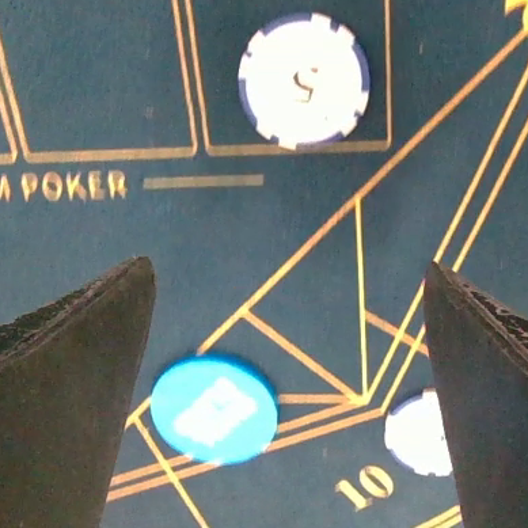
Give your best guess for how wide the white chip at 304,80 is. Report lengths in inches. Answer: 1.6 inches
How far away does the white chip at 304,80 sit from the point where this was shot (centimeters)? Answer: 17.9 centimeters
